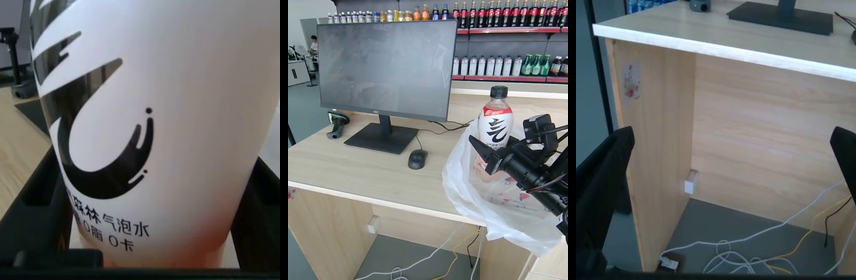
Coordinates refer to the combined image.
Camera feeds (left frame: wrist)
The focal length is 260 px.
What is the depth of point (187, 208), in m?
0.071
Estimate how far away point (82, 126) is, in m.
0.066
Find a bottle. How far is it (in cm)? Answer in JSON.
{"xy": [168, 122], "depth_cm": 5.9}
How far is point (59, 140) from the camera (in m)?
0.073
